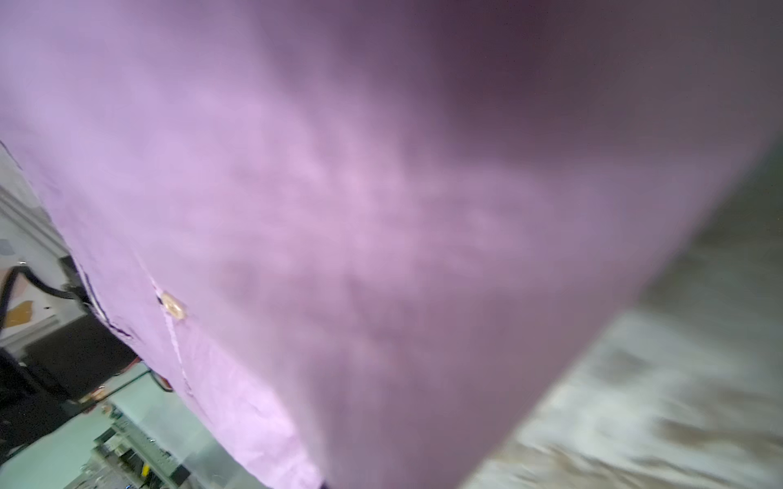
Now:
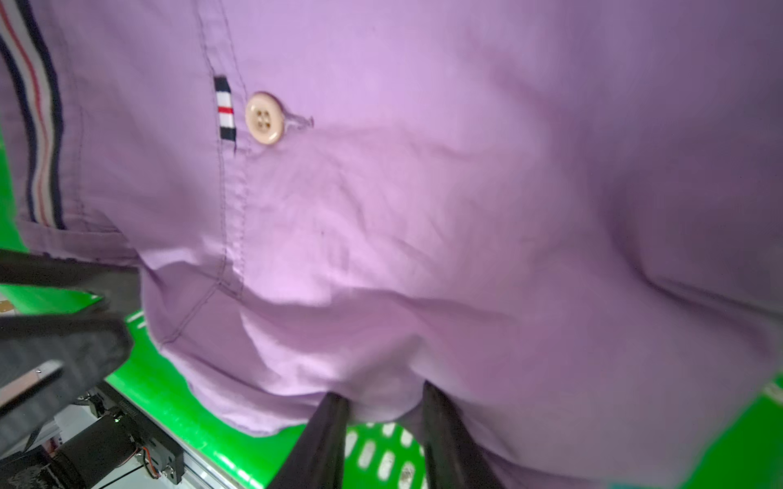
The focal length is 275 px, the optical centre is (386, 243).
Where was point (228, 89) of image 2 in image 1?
moved
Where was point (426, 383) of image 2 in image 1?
moved
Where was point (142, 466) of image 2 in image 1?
[153, 377]
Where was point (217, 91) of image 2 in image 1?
moved
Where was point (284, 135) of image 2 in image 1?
moved
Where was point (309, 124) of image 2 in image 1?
moved
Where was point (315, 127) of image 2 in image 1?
moved
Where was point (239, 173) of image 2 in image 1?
moved
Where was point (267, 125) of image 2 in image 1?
moved
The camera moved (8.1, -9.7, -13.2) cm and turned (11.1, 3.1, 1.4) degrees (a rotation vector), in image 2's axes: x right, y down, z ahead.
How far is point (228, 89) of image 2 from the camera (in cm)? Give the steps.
Match in image 1: it moved, so can't triangulate
Estimated depth ≈ 8.9 cm
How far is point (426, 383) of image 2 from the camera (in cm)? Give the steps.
Match in image 1: it moved, so can't triangulate
Estimated depth ≈ 8.8 cm
